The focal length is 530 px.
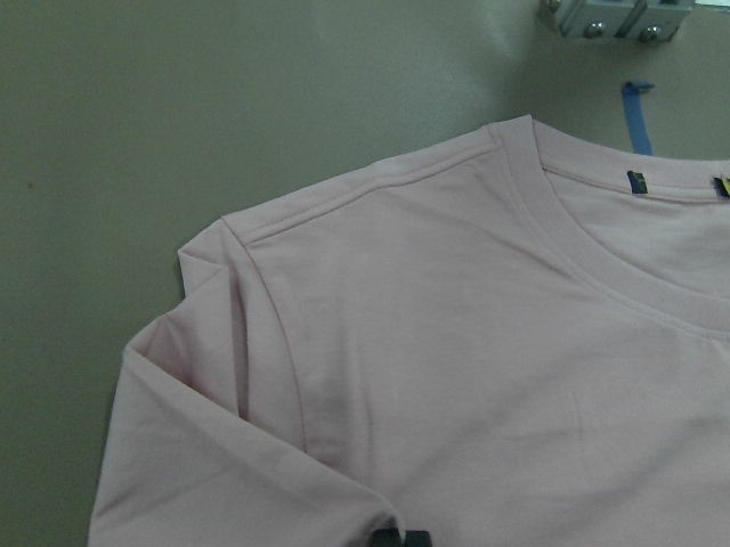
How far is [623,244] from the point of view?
0.242 meters

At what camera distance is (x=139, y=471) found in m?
0.181

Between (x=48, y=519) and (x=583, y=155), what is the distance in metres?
0.265

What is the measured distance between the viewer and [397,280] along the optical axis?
0.723 feet

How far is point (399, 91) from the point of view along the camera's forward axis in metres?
0.257

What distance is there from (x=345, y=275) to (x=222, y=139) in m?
0.082

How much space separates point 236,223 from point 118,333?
6.2 cm

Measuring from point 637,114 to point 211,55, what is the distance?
0.214 meters

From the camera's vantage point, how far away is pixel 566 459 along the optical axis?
0.664ft

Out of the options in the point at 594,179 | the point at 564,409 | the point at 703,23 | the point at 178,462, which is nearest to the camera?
the point at 178,462

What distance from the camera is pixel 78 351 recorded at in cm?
19.3

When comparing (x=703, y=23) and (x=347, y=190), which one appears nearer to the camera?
(x=347, y=190)

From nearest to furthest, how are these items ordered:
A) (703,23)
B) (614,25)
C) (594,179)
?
1. (594,179)
2. (614,25)
3. (703,23)

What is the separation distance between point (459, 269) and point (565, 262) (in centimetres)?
4.9

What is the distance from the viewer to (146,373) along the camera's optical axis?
0.634 ft

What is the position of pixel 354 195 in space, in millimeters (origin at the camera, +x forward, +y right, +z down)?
(232, -5, -36)

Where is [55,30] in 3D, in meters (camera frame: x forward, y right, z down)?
(0.242, -0.142, -0.113)

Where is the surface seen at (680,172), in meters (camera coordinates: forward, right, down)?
(0.262, 0.156, -0.052)

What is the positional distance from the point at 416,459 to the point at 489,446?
0.029 metres

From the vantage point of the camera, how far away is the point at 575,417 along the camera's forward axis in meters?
0.209

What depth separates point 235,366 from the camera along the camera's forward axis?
0.652 ft

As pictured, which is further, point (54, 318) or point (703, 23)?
point (703, 23)

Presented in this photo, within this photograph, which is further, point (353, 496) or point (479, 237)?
point (479, 237)
